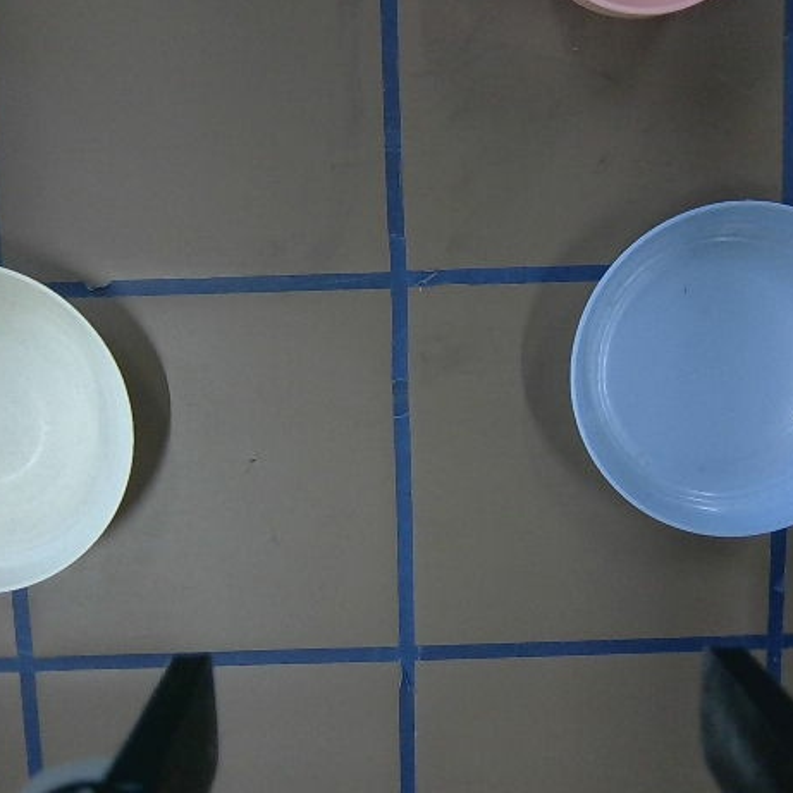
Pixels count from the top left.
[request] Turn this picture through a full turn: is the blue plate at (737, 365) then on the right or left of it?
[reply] right
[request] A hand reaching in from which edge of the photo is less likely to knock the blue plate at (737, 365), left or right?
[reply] left
